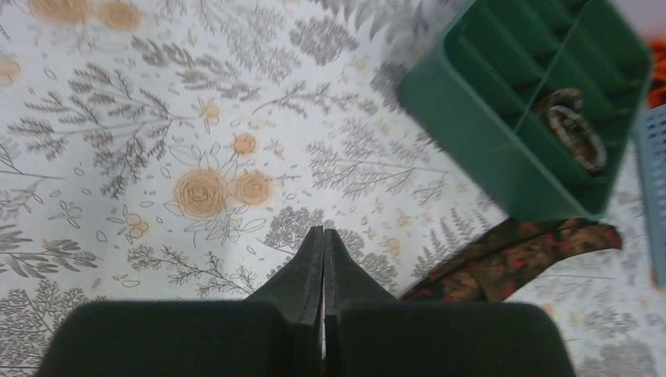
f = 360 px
Which is at less depth: the point at (622, 290) or the point at (197, 345)?
=> The point at (197, 345)
Tell me the distance from the camera to the point at (638, 293). [cm]
=> 47.3 cm
Depth reading at the point at (285, 188) (cm)?
=> 30.9 cm
